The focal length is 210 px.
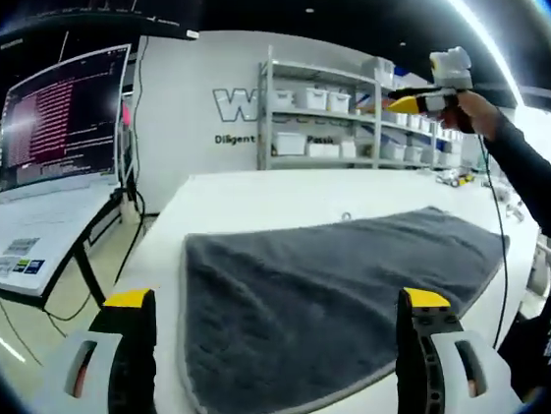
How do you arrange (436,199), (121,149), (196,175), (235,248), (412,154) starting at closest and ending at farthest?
(235,248) → (436,199) → (196,175) → (121,149) → (412,154)

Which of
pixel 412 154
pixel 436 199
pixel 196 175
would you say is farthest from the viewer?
pixel 412 154

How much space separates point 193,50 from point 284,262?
296.1 centimetres

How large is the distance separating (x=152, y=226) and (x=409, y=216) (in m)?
0.649

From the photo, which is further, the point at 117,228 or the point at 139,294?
the point at 117,228

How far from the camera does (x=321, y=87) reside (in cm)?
266.5

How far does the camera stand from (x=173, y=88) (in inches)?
84.05

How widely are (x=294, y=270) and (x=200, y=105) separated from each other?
2673 mm

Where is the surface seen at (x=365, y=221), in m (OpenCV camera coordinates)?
(0.211, 0.035, 0.454)

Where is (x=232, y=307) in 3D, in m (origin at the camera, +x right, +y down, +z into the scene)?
(-0.049, 0.115, 0.216)

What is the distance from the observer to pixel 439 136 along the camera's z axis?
2.832 m

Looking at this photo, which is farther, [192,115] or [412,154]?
[412,154]

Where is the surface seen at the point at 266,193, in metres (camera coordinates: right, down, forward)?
(-0.030, -0.047, 0.709)

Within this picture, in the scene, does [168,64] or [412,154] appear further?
[412,154]

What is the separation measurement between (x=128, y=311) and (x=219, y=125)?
9.007 feet

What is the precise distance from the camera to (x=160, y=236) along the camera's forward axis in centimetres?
38.6

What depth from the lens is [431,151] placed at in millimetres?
2872

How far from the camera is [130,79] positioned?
196.4 centimetres

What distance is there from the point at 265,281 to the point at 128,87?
10.482 feet

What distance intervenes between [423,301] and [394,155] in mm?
3374

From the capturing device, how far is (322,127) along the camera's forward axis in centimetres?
288.6

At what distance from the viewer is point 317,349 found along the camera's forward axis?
0.164m

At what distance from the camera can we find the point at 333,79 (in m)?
2.361
